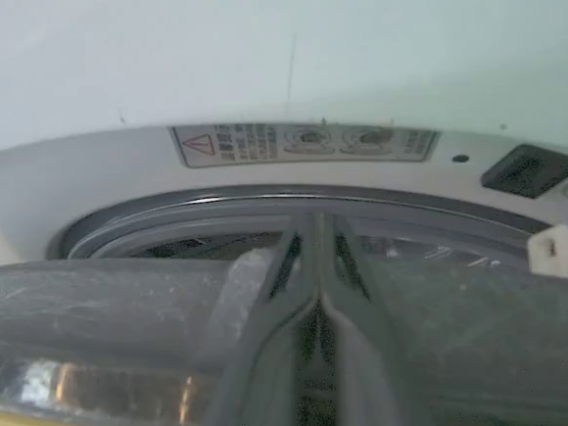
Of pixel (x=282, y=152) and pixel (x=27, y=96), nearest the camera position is pixel (x=27, y=96).
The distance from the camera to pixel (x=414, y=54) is 3.4 inches.
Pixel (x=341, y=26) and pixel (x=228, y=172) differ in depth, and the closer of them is pixel (x=341, y=26).
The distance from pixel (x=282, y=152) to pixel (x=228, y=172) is 1.0 inches.
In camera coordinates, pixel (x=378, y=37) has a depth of 3.3 inches.
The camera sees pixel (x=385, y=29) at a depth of 3.2 inches.
